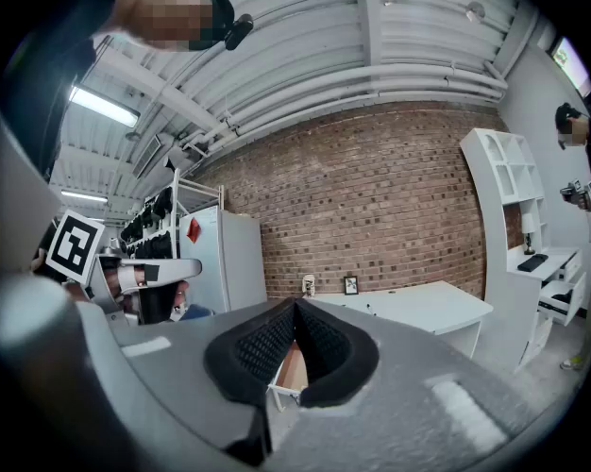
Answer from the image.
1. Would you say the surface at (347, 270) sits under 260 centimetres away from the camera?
Yes
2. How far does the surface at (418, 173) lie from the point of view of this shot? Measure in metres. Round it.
0.92 metres
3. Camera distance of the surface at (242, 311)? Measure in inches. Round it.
3 inches
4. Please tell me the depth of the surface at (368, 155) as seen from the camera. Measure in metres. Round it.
1.06 metres
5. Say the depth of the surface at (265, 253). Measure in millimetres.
1385 millimetres
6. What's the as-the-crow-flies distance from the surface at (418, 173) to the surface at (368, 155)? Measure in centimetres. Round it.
46 centimetres
